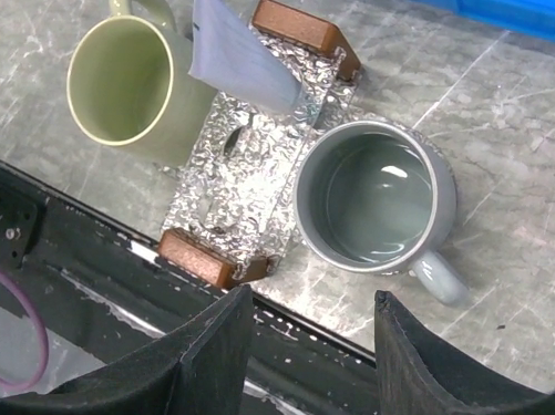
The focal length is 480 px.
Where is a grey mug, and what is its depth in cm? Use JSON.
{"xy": [373, 188], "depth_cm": 36.4}
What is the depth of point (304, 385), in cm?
39.4
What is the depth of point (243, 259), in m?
0.334
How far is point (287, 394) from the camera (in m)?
0.398
